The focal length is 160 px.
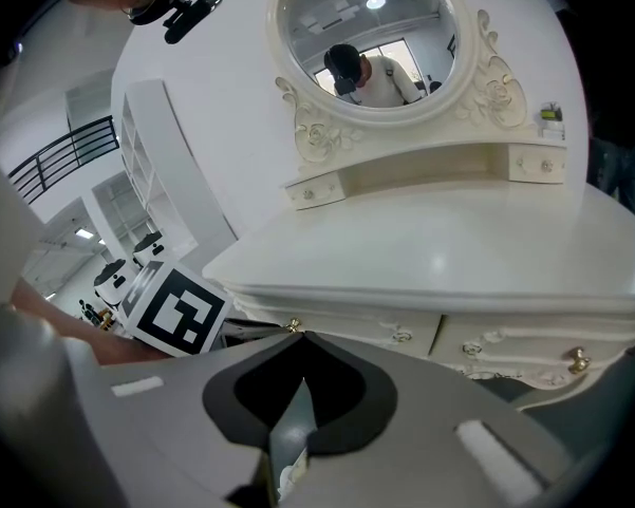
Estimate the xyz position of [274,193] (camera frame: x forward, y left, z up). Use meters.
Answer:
(0.633, 0.181, 0.255)

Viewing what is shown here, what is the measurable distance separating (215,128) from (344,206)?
75.1cm

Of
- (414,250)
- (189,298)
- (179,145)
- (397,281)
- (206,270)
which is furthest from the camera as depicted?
(179,145)

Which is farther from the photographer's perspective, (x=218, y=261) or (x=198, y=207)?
(x=198, y=207)

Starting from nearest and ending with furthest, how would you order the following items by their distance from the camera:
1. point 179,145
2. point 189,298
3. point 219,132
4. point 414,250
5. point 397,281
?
point 189,298 → point 397,281 → point 414,250 → point 219,132 → point 179,145

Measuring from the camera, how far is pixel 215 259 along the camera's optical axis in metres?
0.398

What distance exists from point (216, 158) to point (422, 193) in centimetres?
90.2

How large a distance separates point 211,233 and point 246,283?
0.835 meters

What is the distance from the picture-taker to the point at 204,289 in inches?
4.37

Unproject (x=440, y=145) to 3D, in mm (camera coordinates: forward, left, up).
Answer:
(228, -235, 207)

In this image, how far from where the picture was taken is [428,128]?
279 mm

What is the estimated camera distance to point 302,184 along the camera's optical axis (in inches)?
15.72

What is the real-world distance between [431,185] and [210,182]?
3.406 ft

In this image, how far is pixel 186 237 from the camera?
1204 millimetres

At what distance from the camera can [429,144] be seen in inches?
9.41

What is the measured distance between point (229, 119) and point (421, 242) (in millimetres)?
808

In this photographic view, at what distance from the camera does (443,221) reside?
0.181 metres

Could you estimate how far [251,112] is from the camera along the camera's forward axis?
45.0 centimetres

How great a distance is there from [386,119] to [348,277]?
1.338ft

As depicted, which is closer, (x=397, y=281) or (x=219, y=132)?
(x=397, y=281)

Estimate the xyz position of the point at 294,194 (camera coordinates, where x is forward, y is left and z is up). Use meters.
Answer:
(0.439, 0.066, 0.170)

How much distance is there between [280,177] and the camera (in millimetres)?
573

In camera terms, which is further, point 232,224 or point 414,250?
point 232,224
